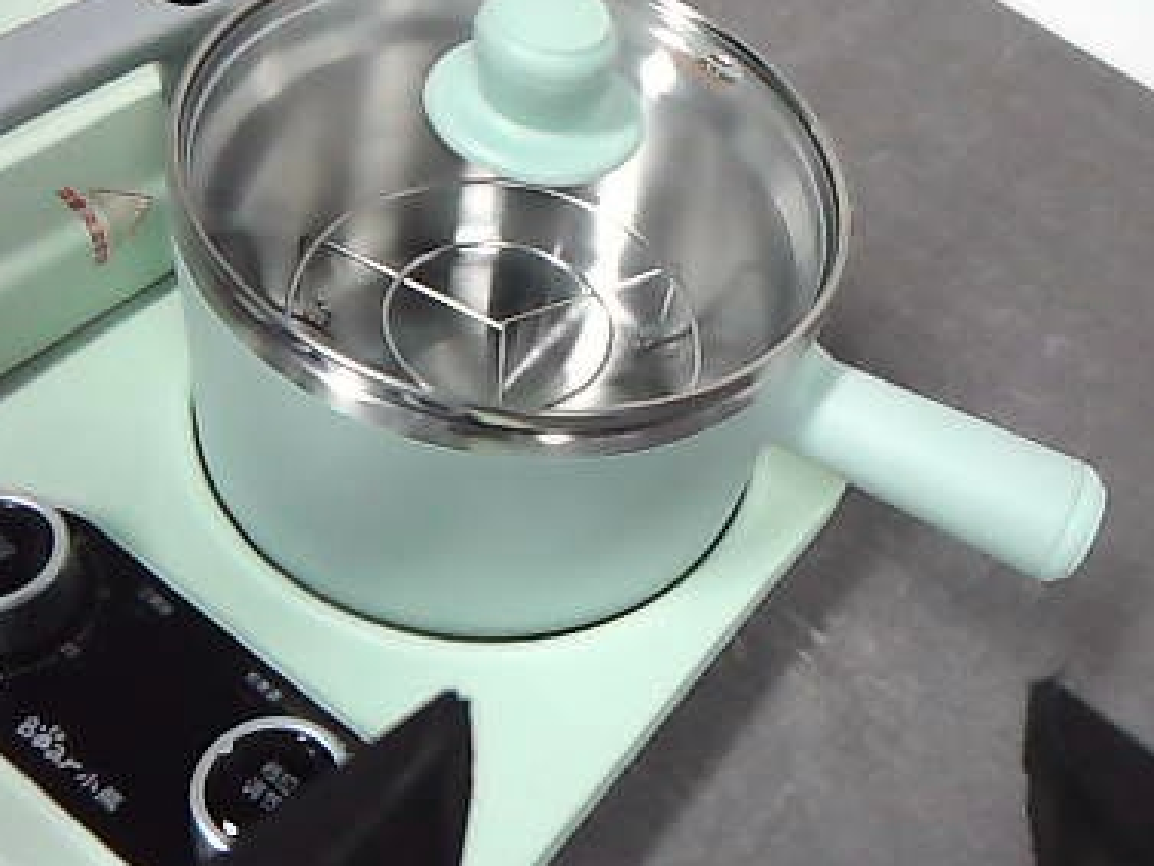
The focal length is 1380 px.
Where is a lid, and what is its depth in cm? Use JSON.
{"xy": [439, 261], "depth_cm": 37.4}
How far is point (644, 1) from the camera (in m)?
0.357
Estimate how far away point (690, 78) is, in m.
0.358
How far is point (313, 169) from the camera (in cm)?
35.3
